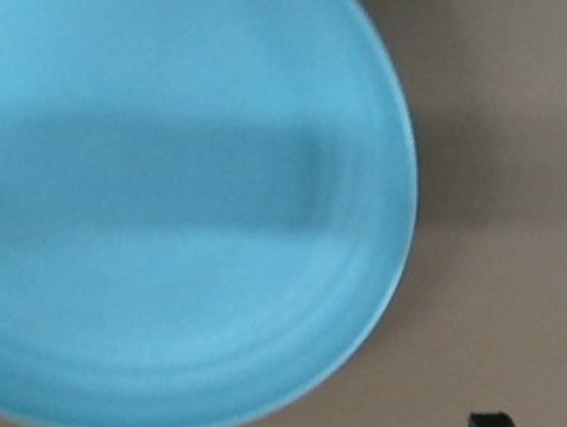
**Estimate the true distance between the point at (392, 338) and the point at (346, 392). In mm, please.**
Looks like 30mm.

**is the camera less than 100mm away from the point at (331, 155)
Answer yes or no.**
no

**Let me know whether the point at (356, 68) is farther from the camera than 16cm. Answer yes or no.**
yes

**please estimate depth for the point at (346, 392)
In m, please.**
0.291m, roughly.

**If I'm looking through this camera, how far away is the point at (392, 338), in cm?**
27.5cm.

